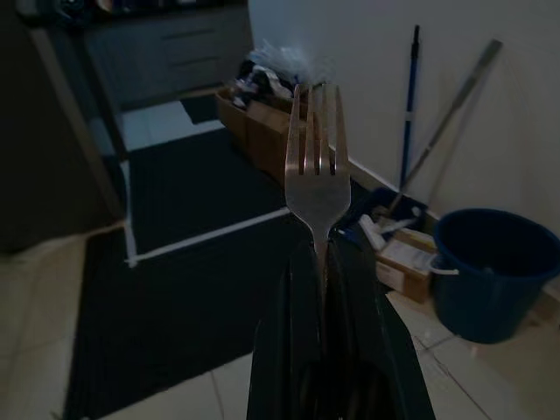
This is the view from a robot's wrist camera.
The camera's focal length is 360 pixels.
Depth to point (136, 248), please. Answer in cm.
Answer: 137.0 centimetres
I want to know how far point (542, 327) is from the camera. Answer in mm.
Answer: 915 millimetres
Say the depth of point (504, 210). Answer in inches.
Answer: 37.4 inches
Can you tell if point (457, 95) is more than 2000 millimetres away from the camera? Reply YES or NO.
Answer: NO
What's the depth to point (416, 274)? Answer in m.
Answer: 0.969 metres
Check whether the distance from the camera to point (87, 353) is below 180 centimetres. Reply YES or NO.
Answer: YES
